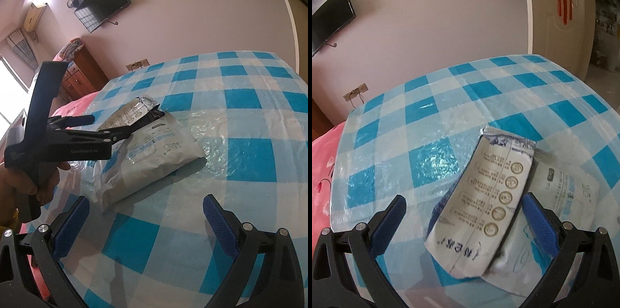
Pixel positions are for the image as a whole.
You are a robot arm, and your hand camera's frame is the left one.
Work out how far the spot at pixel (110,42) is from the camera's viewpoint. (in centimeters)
133.8 centimeters
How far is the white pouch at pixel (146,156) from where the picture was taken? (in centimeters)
16.3 centimeters
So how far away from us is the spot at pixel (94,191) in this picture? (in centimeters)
19.4 centimeters
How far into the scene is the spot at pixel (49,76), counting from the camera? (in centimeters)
9.5 centimeters
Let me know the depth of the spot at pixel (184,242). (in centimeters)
11.3 centimeters
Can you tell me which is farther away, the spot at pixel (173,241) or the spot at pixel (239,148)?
The spot at pixel (239,148)
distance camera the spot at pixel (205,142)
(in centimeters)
16.8 centimeters
